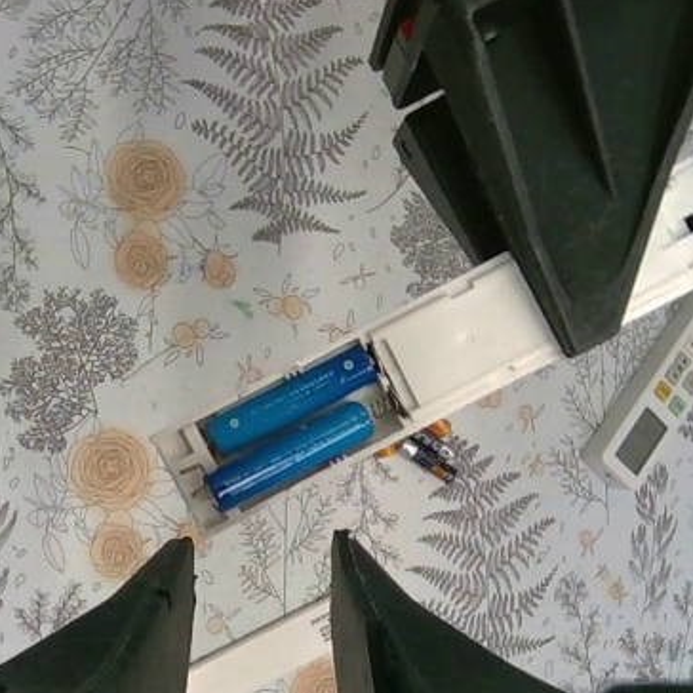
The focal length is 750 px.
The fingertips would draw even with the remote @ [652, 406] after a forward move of 23.1 cm.
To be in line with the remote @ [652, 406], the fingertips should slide 23.0 cm to the right.
